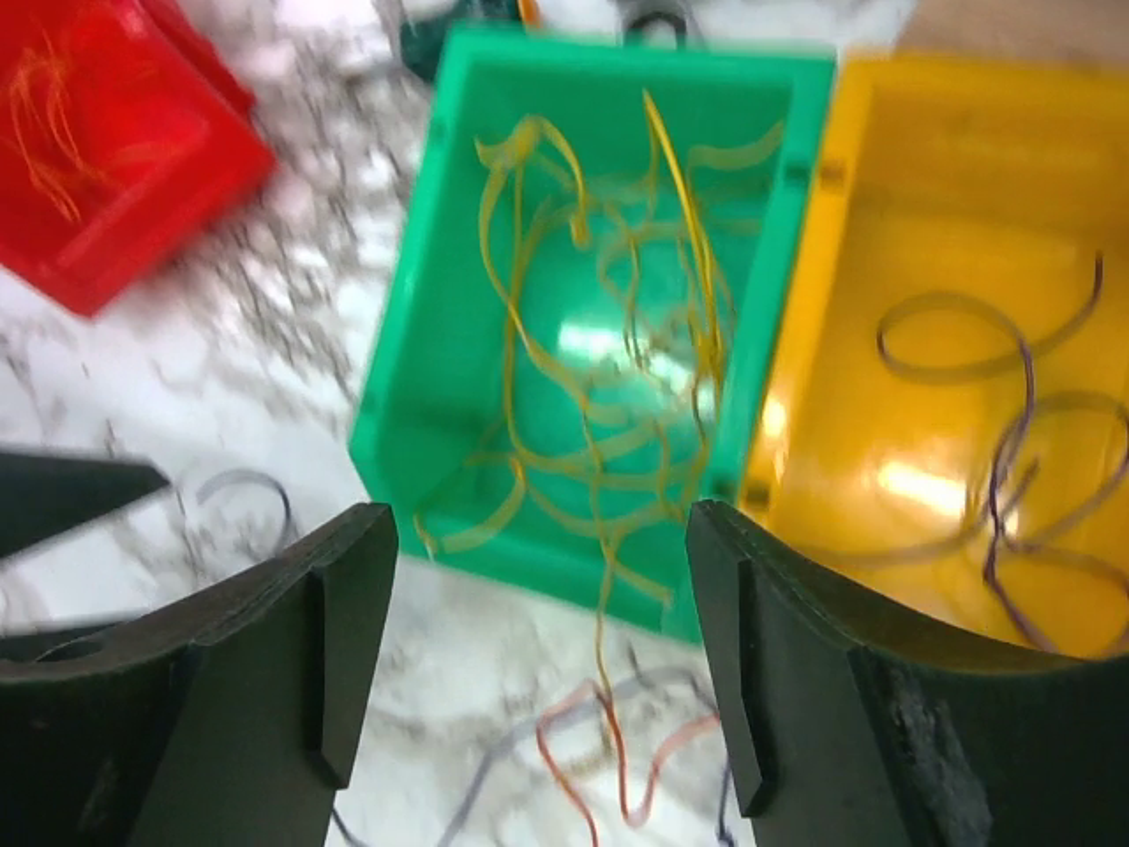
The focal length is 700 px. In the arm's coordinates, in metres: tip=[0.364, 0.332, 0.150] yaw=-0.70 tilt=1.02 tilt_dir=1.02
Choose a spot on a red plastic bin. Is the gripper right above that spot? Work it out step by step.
Red plastic bin: pixel (131, 145)
Spot straight below the gripper: (631, 518)
Gap right in the image ≈ -0.249 m
Gap up in the image ≈ 0.187 m
Image right, in the arm's axes = (cos(yaw), sin(yaw)) = (cos(-0.70), sin(-0.70)) = (0.765, -0.644)
Image up, in the arm's axes = (-sin(yaw), cos(yaw)) = (0.644, 0.765)
Move = gap right × image right + gap up × image up = -0.249 × (0.765, -0.644) + 0.187 × (0.644, 0.765) = (-0.070, 0.303) m
Goal = tip + move = (0.364, 0.332) + (-0.070, 0.303) = (0.294, 0.635) m
Length of the move = √((-0.070)² + 0.303²) = 0.311 m
Lined up (within 0.02 m)? 0.311 ≥ 0.02, so no
